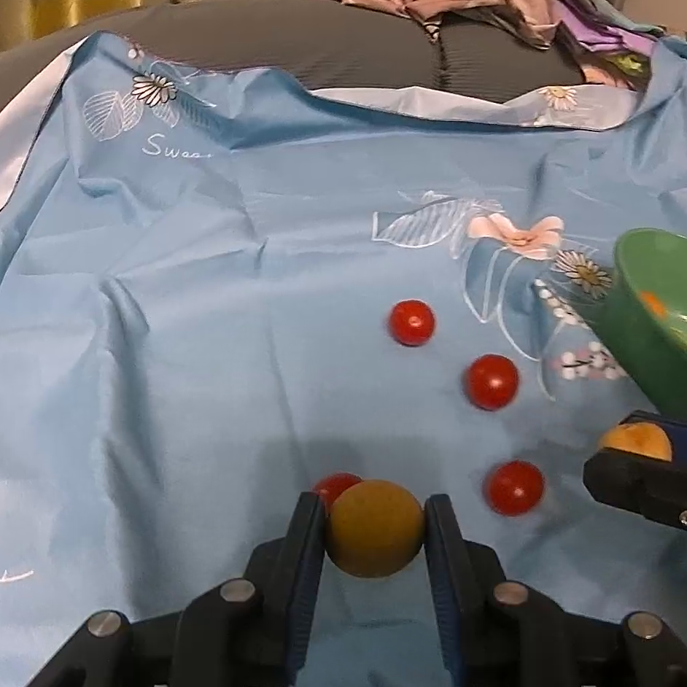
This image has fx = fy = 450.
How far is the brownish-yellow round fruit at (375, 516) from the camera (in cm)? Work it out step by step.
True size ≈ 2.5 cm
Edge pixels: (375, 480), (375, 577)
Size in pixels = 577 - 480 = 97 px
Distance from the camera = focal length * true size / size in pixels = 450 * 2.5 / 97 = 11.6 cm
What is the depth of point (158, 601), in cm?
14.9
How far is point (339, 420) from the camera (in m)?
0.238
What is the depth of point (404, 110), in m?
0.504
